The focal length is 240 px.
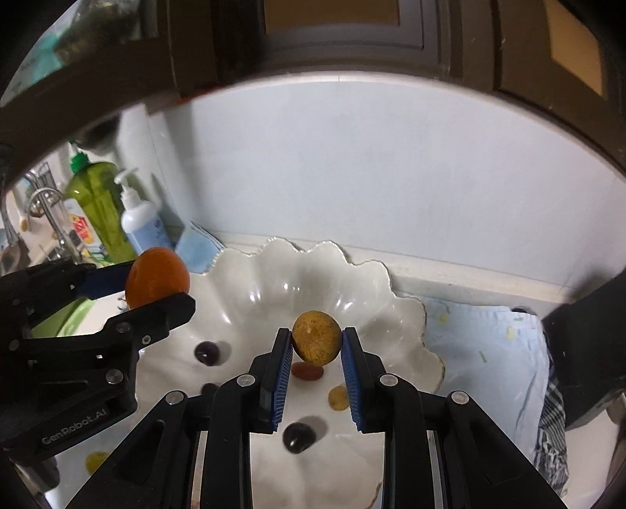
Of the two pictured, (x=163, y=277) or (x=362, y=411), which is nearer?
(x=362, y=411)

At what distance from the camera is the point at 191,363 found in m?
0.23

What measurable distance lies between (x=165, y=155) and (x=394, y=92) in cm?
28.5

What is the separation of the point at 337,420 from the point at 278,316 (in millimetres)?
137

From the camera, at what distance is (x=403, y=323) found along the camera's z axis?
20.9 cm

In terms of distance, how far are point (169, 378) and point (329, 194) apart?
257mm

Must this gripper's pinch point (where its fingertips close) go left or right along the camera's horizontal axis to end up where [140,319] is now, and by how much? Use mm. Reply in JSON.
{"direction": "left", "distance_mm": 82}

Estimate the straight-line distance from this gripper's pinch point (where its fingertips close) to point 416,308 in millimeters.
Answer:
116

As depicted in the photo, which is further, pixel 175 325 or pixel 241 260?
pixel 241 260

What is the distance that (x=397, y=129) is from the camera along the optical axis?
175 millimetres

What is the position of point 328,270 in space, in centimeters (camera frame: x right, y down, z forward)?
(1.3, 0.1, 27.1)

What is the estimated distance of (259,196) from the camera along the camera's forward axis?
0.27 m

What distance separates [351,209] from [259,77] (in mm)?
196

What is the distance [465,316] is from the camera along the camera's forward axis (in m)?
0.25

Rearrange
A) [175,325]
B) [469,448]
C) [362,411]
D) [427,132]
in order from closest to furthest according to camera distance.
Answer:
[469,448]
[362,411]
[175,325]
[427,132]

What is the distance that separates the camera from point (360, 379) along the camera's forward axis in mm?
80

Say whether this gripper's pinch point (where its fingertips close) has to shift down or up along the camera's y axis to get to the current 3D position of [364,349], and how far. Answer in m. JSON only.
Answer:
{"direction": "down", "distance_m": 0.044}

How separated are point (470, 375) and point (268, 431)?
0.769ft

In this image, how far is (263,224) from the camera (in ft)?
0.97

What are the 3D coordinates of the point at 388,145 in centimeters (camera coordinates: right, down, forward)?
(6.4, -11.0, 18.8)

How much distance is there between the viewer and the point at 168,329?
102 millimetres

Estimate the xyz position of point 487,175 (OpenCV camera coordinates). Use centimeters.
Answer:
(16.1, -8.8, 17.2)

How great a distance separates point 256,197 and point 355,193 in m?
0.12

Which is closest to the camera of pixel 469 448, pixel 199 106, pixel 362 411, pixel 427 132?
pixel 469 448

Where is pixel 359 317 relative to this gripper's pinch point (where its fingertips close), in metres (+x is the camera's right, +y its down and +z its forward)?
(0.044, 0.014, 0.118)

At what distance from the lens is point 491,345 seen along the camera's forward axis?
216 millimetres

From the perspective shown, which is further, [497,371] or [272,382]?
[497,371]
